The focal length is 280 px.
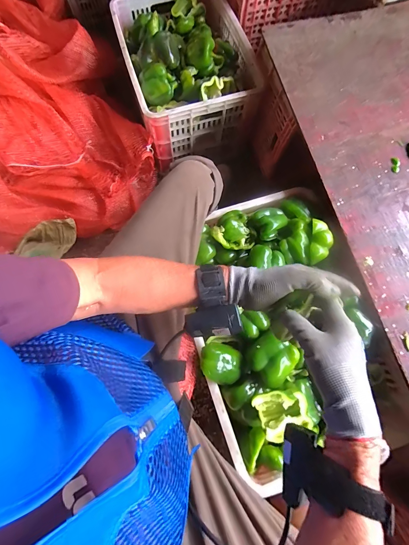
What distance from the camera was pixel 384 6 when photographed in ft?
2.320

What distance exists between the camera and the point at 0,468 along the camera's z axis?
151mm

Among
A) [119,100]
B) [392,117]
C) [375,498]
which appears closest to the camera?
[375,498]

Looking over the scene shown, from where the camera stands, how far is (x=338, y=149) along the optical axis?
0.596 metres

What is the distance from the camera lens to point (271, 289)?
0.362 metres

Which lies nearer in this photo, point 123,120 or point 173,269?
point 173,269

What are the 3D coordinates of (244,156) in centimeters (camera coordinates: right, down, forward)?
(13.8, -40.7, 92.3)

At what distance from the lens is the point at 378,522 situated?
0.265m

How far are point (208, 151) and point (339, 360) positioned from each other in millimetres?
786

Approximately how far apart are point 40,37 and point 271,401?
154.0 cm

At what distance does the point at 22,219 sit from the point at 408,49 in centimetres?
113.3

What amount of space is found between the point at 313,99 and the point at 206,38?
1.174 feet

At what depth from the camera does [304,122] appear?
603mm

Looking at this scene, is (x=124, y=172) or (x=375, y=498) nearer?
(x=375, y=498)

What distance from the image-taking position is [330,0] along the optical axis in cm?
80.6

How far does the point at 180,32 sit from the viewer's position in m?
0.816

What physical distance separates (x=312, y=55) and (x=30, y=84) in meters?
0.900

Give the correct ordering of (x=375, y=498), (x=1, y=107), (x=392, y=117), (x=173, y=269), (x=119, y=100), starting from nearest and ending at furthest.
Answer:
(x=375, y=498) → (x=173, y=269) → (x=392, y=117) → (x=1, y=107) → (x=119, y=100)

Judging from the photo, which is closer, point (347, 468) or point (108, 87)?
point (347, 468)

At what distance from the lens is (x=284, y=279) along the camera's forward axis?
0.353 m

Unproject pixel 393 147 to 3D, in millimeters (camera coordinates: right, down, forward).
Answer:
(409, -277, 599)

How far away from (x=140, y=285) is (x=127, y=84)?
37.84 inches

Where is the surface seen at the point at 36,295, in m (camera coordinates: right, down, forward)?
(-0.139, 0.018, 0.221)
